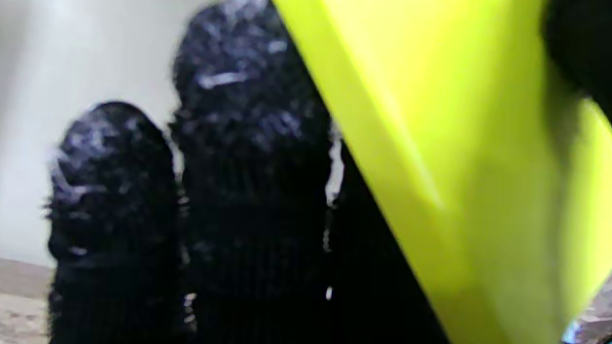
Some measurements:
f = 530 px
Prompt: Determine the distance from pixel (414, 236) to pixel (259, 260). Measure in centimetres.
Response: 2.7 centimeters

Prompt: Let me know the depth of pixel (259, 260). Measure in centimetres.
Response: 8.4 centimeters

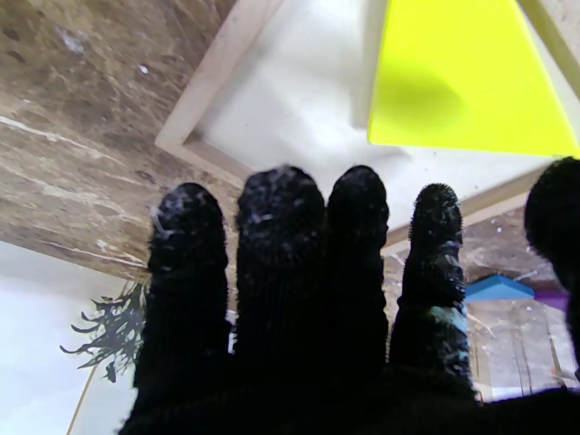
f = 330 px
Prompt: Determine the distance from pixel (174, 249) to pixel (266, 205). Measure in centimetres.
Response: 3.1 centimeters

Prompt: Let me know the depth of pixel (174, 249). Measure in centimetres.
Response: 9.2 centimeters

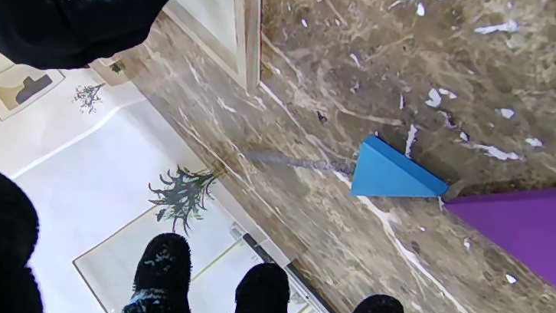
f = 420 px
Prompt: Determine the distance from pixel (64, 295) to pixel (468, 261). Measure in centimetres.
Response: 42.9 centimeters

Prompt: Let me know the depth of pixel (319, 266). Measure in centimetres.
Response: 40.1 centimeters

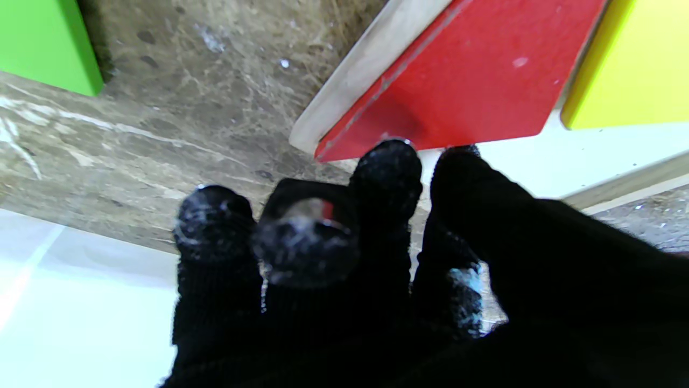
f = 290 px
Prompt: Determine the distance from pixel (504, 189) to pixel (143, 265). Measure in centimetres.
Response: 32.6 centimeters

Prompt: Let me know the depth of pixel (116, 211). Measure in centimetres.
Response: 24.6 centimeters

